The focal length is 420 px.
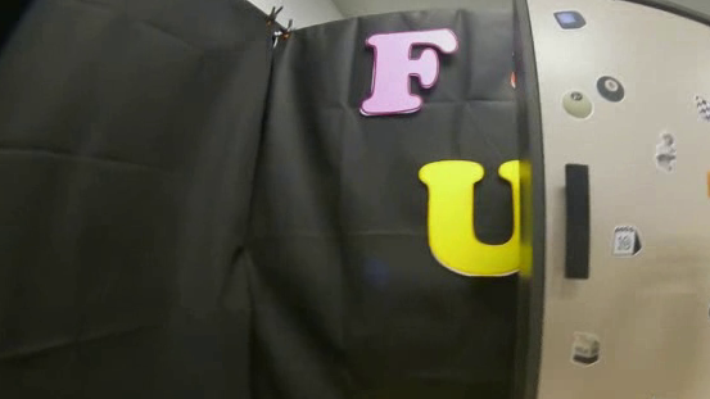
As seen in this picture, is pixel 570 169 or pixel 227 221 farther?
pixel 227 221

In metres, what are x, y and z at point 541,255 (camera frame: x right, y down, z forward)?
(0.207, 0.067, 0.419)

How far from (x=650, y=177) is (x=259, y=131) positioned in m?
1.163

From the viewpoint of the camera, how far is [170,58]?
103.6cm

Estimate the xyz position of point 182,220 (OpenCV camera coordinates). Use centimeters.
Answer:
(-47.3, 4.2, 105.4)

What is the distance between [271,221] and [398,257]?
42.5cm

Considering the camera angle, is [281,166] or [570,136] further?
[281,166]

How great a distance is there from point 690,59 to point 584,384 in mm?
529

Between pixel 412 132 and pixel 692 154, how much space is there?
0.767 metres

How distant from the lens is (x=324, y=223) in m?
1.135

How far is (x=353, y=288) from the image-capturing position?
1.037 meters

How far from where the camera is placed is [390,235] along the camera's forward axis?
1017mm

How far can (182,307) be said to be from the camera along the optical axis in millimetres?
999

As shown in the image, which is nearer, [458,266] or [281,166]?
[458,266]

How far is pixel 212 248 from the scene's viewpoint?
3.688 ft

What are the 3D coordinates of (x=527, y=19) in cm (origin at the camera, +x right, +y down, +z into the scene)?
(21.8, -30.0, 48.7)

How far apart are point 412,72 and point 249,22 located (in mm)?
674

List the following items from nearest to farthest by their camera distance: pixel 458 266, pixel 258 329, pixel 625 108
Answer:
pixel 625 108
pixel 458 266
pixel 258 329

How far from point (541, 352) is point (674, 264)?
0.206m

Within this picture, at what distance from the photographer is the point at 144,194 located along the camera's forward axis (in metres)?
0.959

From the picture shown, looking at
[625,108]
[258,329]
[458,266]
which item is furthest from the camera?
[258,329]

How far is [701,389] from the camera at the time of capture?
320mm

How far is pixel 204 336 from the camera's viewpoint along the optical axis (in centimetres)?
103.2
